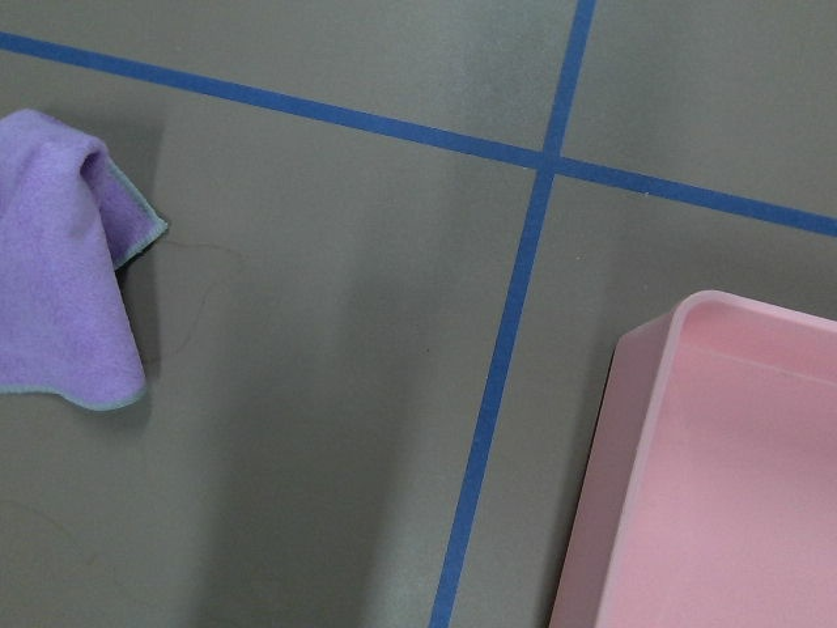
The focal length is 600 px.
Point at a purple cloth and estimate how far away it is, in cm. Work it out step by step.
Position in the image: (59, 301)
Opposite edges: (83, 132), (83, 407)
Span in the image = 407 − 132 = 275 px
Physical span ≈ 13.6 cm
Depth = focal length × physical span / span in the image = 600 × 13.6 / 275 = 29.7 cm
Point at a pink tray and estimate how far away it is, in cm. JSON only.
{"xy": [706, 486], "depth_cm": 31.7}
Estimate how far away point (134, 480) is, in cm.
33.2
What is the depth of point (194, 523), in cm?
32.9
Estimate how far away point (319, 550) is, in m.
0.325
